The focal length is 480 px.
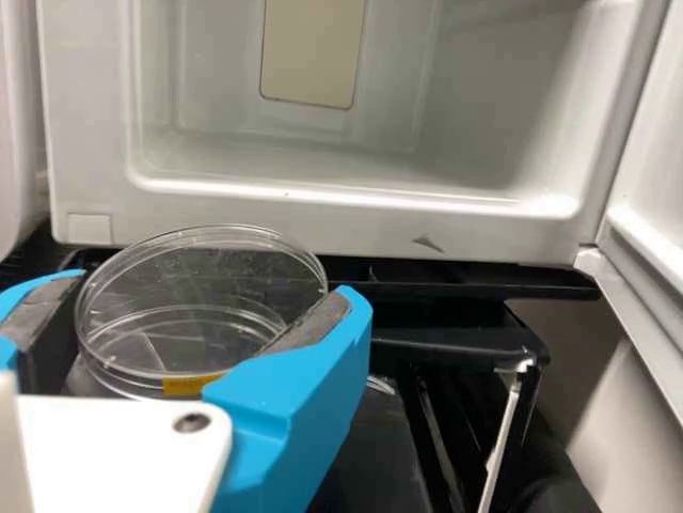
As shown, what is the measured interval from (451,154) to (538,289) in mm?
208

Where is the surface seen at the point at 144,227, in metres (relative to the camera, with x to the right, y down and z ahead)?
(-0.101, -0.015, 0.248)

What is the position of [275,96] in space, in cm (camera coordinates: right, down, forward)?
(-6.8, -16.7, 50.6)

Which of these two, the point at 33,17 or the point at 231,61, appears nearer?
the point at 33,17

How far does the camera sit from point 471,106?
0.449 m

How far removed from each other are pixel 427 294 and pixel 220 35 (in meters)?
0.345

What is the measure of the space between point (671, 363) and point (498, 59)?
313mm

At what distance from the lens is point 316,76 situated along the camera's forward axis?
0.509 meters

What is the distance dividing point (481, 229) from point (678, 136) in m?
0.109

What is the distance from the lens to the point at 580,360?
0.385 meters

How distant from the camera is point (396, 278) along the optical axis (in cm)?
29.8

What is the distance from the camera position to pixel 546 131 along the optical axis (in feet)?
1.111

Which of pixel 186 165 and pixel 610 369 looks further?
pixel 610 369

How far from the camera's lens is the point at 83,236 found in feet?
0.794

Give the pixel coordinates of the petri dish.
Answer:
[175, 347]

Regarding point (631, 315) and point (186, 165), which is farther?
point (186, 165)

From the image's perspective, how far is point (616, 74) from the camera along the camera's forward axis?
0.924 feet

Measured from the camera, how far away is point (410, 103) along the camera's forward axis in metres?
0.537

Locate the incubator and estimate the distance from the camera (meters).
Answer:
(352, 227), 0.277 meters
